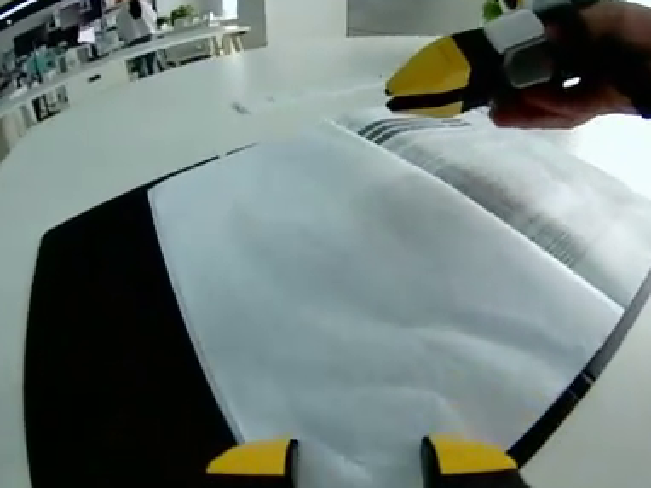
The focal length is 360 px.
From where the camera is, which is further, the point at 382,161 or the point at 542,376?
the point at 382,161

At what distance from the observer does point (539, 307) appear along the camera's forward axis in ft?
0.505

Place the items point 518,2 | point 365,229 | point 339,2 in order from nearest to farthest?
point 365,229 → point 518,2 → point 339,2

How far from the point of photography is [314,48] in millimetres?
839

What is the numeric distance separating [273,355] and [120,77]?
228.1 centimetres

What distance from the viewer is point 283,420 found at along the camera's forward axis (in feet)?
0.414

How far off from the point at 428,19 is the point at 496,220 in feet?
10.181

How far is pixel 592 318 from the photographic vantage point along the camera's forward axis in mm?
144

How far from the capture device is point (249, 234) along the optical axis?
218mm

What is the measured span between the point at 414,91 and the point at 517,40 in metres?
0.067

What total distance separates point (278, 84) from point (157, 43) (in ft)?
7.699

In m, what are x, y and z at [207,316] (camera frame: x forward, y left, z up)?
(0.171, 0.060, -0.035)

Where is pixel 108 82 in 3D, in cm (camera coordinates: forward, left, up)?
(171.3, 131.4, 98.3)

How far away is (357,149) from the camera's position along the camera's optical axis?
0.287 metres

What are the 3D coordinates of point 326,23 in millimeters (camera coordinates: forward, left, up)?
(2595, 35, 1844)

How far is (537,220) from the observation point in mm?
204

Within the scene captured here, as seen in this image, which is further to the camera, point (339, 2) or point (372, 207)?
point (339, 2)

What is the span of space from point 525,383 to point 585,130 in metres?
0.443

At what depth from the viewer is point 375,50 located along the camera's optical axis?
793 mm

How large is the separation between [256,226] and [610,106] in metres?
0.240

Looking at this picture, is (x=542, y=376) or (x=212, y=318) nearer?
(x=542, y=376)

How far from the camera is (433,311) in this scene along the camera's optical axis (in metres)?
0.160

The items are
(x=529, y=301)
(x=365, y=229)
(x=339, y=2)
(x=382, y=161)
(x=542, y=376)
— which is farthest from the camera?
(x=339, y=2)
